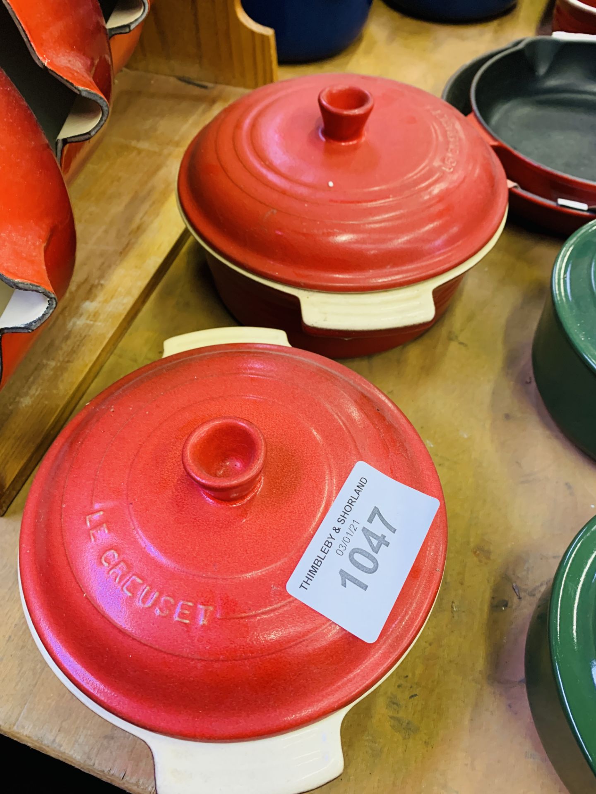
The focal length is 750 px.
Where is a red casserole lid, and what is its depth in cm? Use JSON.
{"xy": [207, 556], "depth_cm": 30.2}
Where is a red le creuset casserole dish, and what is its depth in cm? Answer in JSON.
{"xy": [340, 208], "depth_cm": 38.7}
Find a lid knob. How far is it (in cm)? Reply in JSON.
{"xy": [225, 457], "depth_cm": 30.8}
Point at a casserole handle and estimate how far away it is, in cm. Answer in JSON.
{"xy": [223, 338], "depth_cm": 38.6}
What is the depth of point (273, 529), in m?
0.31
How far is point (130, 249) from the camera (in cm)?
49.3
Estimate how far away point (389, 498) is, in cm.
32.8
